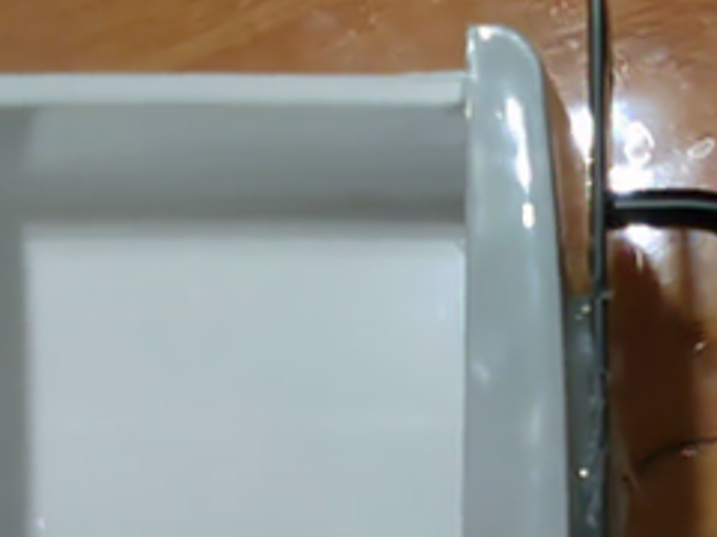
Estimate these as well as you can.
which nearer the surface at (416, 111) vs the surface at (333, 362) = the surface at (416, 111)
which nearer the surface at (204, 422) vs the surface at (712, 19) = the surface at (204, 422)
which nearer the surface at (673, 58) vs the surface at (144, 496) = the surface at (144, 496)
lens-to-surface at (240, 37) distance = 40.4 cm
real distance the surface at (240, 37) to the surface at (204, 422) = 15.6 cm
